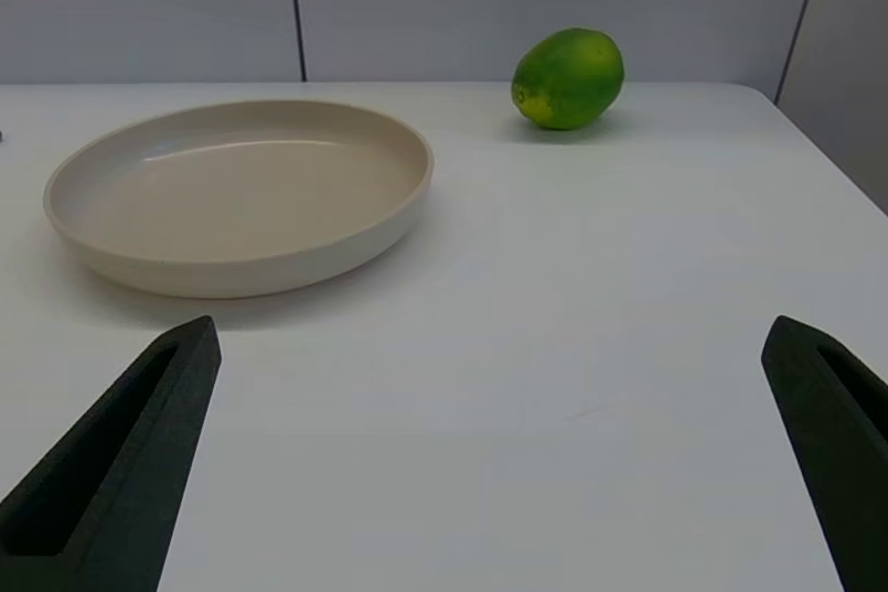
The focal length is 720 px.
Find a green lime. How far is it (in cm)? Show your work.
Location: (567, 79)
Edge pixels: (521, 112), (618, 47)
Apparent size = √((618 − 521)² + (112 − 47)²) = 117 px
Real size ≈ 7.3 cm
Depth = focal length × real size ÷ apparent size = 720 × 7.3 ÷ 117 = 44.9 cm
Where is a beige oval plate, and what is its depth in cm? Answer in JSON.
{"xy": [239, 194], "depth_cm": 41.1}
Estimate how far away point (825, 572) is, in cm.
21.3
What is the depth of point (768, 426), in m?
0.26
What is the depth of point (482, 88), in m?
0.57
